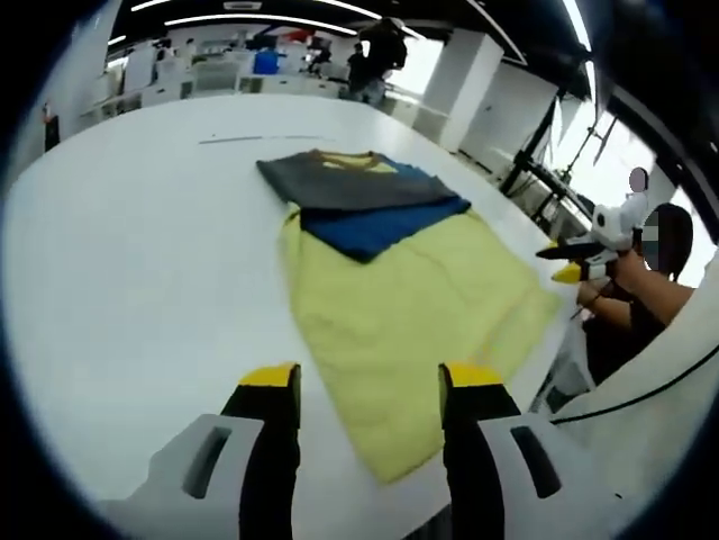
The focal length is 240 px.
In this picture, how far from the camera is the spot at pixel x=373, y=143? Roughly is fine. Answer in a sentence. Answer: Seen from the camera, the spot at pixel x=373, y=143 lies at a depth of 52 cm.
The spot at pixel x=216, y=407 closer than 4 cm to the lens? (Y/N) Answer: N.
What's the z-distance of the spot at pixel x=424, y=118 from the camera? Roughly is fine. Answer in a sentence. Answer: Measured from the camera, the spot at pixel x=424, y=118 is 360 cm away.
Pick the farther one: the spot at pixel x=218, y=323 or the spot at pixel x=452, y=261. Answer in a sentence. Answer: In terms of distance to the camera, between the spot at pixel x=218, y=323 and the spot at pixel x=452, y=261 the larger belongs to the spot at pixel x=452, y=261.
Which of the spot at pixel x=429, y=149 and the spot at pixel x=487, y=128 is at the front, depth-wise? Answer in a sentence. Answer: Between the spot at pixel x=429, y=149 and the spot at pixel x=487, y=128, the one more in the foreground is the spot at pixel x=429, y=149.
